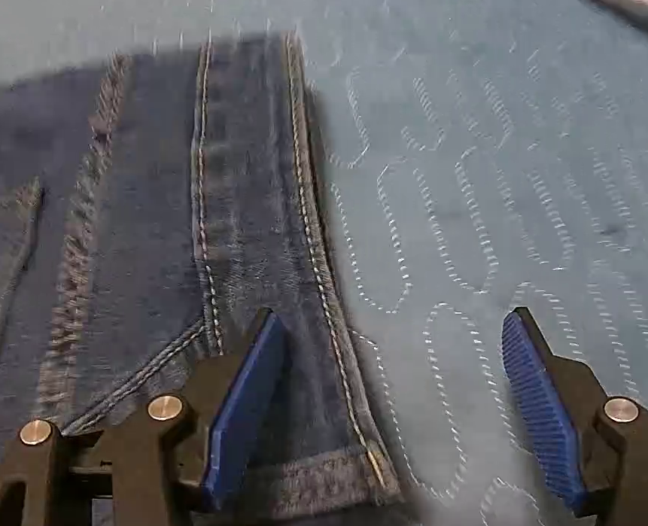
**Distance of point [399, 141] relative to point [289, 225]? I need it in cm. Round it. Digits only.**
7

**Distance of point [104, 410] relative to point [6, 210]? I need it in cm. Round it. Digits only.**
11

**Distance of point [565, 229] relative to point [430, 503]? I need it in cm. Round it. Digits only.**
12

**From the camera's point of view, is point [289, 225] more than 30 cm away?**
No

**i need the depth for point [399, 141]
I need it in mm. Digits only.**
204

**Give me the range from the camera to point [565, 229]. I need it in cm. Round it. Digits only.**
18

